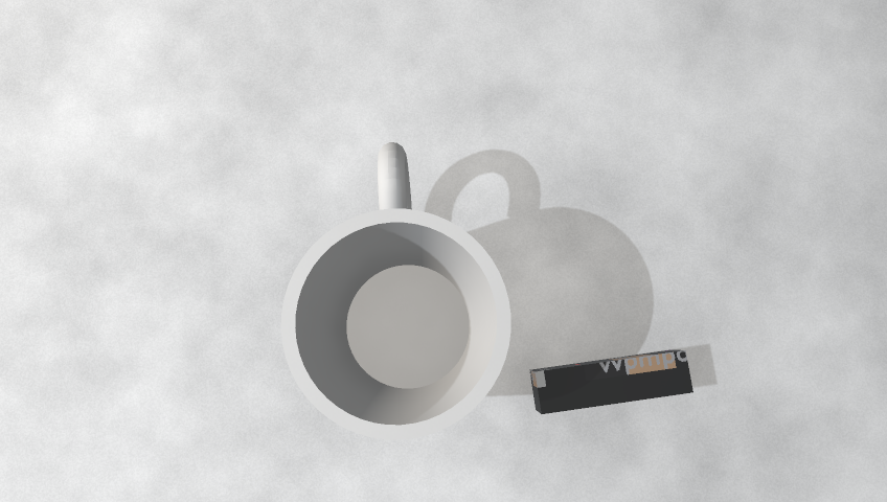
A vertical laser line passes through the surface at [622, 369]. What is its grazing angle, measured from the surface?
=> 90°.
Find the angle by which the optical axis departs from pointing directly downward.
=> 7°.
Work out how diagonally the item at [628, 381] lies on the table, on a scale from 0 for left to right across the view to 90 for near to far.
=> 8°.
